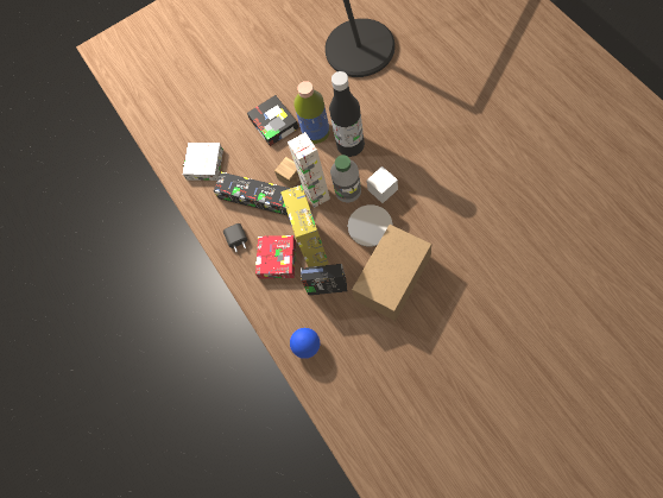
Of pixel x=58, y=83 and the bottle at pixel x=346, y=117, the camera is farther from pixel x=58, y=83.
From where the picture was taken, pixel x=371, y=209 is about 1.31 m away.
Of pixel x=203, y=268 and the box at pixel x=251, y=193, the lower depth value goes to the box at pixel x=251, y=193.
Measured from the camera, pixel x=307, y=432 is 1.85 m away.
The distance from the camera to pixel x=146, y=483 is 1.85 m.
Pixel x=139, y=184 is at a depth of 2.23 m.
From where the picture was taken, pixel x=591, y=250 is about 1.23 m away.
